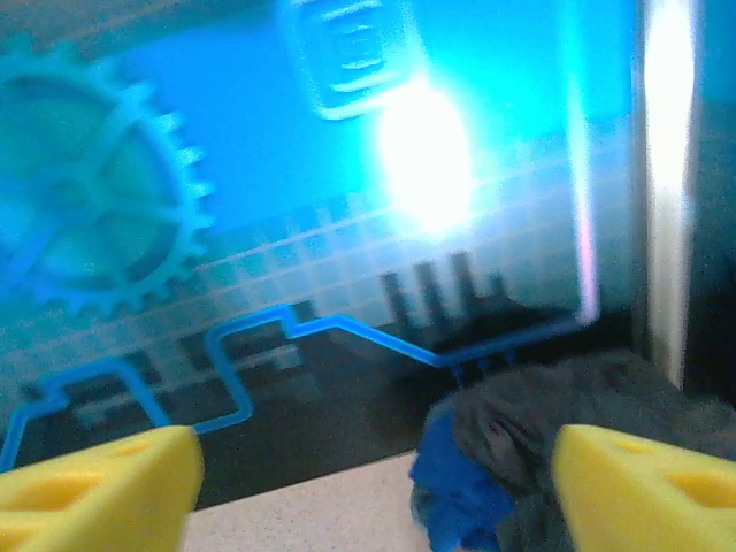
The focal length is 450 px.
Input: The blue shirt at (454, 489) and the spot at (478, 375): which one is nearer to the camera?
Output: the blue shirt at (454, 489)
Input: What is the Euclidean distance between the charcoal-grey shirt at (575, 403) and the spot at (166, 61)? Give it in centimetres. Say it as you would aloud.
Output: fifty-four centimetres
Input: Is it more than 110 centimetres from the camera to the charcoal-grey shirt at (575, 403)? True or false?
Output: false
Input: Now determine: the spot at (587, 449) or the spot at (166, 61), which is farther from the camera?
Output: the spot at (166, 61)
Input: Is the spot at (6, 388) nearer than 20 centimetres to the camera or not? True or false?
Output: false
